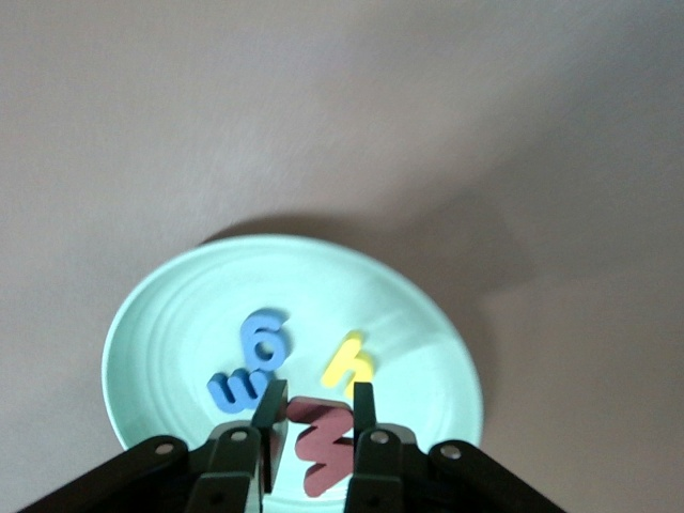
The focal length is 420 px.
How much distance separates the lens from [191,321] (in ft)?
0.737

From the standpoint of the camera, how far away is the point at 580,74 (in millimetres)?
172

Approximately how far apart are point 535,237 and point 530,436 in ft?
0.393

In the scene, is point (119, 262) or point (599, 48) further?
point (119, 262)

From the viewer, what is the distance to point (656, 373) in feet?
0.707

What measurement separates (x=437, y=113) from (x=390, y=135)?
2.2 cm

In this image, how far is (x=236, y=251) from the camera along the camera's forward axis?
194mm

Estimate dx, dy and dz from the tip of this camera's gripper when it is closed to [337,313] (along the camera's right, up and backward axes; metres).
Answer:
(0.006, 0.035, -0.050)

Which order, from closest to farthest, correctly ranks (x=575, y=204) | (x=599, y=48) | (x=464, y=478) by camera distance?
(x=464, y=478), (x=599, y=48), (x=575, y=204)

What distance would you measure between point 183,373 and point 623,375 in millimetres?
242

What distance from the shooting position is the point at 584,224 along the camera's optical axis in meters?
0.193

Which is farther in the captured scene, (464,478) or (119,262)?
(119,262)

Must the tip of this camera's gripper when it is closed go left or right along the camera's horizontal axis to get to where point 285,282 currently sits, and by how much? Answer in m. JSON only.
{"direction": "left", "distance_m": 0.020}

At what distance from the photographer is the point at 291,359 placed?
229mm

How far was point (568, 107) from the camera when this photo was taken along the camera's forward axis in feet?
0.580

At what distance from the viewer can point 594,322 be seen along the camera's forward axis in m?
0.209

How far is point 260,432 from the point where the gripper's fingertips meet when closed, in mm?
46

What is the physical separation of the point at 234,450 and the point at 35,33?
206 mm

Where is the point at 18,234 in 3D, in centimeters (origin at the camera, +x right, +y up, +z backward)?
(-17.9, 1.4, -22.5)

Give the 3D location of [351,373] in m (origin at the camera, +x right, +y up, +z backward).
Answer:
(0.003, -0.061, -0.226)

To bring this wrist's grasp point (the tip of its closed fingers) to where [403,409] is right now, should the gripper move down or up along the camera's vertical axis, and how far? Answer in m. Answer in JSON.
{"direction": "down", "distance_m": 0.020}

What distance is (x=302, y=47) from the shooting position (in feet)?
0.588

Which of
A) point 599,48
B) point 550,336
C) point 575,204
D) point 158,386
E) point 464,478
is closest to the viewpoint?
point 464,478

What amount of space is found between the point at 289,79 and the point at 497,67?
0.296 ft

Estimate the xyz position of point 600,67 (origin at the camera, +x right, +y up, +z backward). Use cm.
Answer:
(10.6, 8.0, -17.1)

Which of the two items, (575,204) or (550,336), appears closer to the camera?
(575,204)

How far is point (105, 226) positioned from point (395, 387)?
178 millimetres
